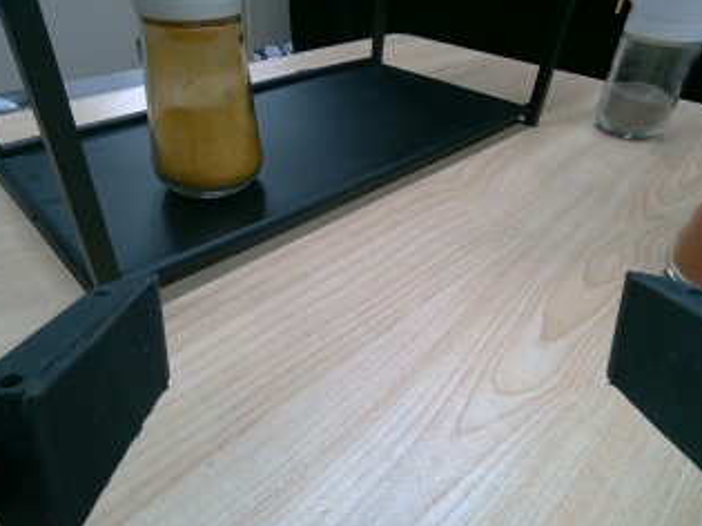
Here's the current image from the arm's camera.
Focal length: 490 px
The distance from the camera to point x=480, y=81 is 60.5 cm.
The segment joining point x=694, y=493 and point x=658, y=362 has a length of 13.0 cm.
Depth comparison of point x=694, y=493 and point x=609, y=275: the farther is point x=609, y=275.
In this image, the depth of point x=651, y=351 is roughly 8.8 cm.
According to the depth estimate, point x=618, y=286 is 27.3 cm from the camera.
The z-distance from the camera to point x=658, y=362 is 8.7 cm.
